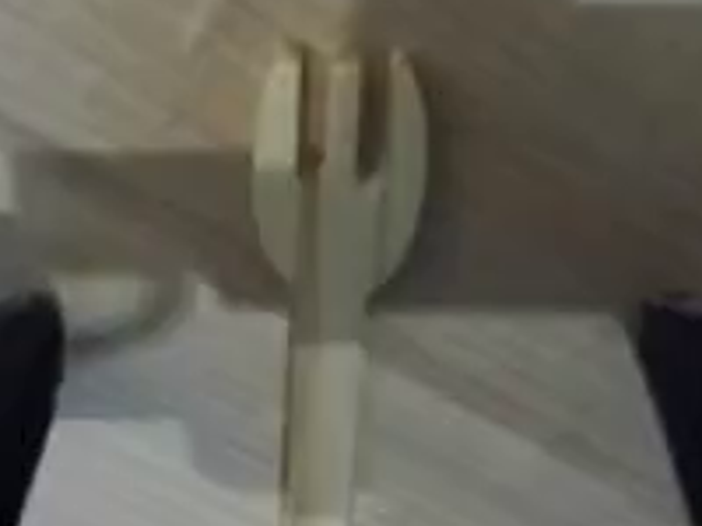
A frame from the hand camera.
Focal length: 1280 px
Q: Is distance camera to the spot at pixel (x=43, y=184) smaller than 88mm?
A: No
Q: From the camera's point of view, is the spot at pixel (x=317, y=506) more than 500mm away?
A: No
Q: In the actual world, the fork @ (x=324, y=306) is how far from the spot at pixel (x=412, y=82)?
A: 40mm
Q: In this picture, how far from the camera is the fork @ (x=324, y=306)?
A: 197mm
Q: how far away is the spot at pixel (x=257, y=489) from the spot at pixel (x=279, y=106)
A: 78mm
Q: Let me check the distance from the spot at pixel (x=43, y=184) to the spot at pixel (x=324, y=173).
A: 43mm
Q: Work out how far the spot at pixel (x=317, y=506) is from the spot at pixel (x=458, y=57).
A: 88mm
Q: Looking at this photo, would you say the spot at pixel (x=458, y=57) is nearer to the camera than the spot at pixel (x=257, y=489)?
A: Yes
